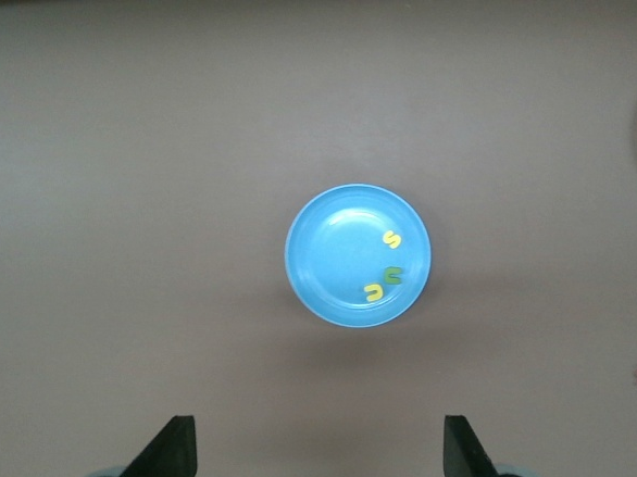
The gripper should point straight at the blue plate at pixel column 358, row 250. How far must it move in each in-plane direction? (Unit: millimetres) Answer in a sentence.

Pointing the fingers straight at the blue plate calls for a shift of 24 mm to the right and 46 mm up.

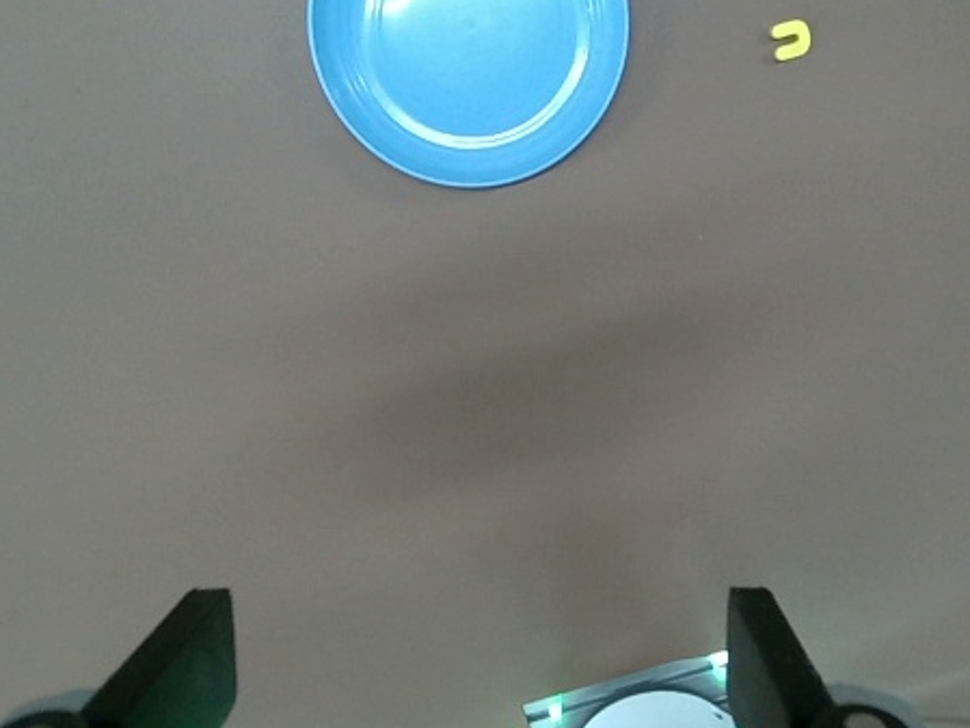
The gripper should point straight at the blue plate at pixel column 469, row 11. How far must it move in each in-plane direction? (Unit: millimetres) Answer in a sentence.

Pointing the fingers straight at the blue plate calls for a shift of 32 mm to the left and 206 mm up.

